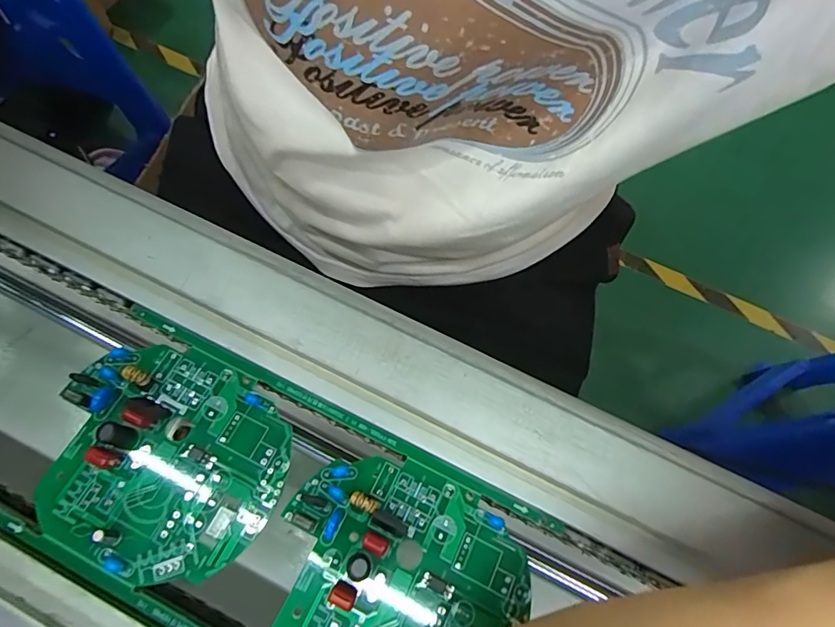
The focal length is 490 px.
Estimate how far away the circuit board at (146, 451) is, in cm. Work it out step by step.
Edge pixels: (39, 482), (285, 482)
Physical size ≈ 9.7 cm
Size in the image = 285 - 39 = 246 px
Depth = focal length * physical size / size in the image = 490 * 9.7 / 246 = 19.3 cm
